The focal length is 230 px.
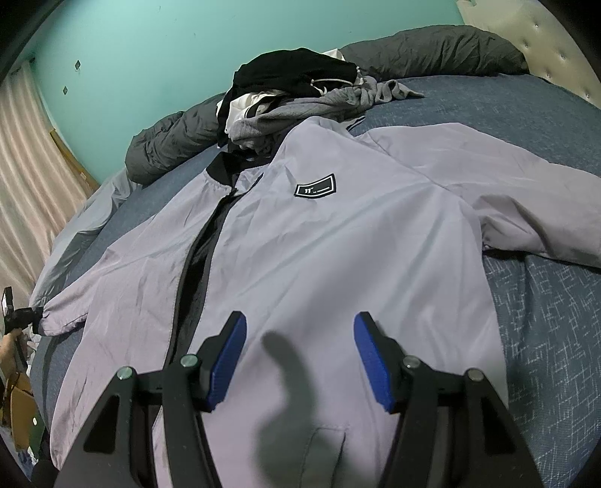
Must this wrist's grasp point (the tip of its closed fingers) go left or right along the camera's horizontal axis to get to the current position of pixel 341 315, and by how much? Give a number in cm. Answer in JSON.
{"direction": "right", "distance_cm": 2.4}

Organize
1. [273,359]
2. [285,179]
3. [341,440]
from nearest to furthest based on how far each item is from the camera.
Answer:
1. [341,440]
2. [273,359]
3. [285,179]

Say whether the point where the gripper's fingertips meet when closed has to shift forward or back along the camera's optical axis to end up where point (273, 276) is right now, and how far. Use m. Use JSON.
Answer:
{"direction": "forward", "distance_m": 0.044}

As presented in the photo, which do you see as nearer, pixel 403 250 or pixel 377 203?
pixel 403 250

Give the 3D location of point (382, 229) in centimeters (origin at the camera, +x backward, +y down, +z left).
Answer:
(-15.3, -2.0, -5.8)

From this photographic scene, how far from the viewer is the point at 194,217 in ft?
0.993

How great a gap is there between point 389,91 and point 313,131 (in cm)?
32.7

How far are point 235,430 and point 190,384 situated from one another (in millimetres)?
72

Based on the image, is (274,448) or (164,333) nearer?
(274,448)

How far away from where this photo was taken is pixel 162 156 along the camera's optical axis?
2.471 feet

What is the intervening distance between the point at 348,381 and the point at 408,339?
0.125 ft

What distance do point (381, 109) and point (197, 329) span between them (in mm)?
503

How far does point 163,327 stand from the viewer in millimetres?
191

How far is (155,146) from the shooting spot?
0.754m

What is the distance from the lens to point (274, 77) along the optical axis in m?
0.389

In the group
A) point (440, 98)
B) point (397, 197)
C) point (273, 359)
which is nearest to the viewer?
point (273, 359)

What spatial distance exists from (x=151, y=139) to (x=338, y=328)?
3.642 ft

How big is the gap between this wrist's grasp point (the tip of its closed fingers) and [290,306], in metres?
0.019

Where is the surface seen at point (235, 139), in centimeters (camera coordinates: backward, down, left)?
(-38.4, -22.4, 12.1)

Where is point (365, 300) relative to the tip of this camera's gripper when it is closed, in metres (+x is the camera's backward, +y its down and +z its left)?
(-0.004, -0.011, -0.038)

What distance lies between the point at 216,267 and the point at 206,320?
0.165 ft

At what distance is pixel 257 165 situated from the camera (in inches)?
15.10

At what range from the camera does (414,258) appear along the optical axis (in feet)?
0.417

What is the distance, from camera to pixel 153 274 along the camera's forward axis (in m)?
0.246

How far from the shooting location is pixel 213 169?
338mm

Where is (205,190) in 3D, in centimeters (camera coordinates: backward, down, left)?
(-32.1, -10.4, 14.3)
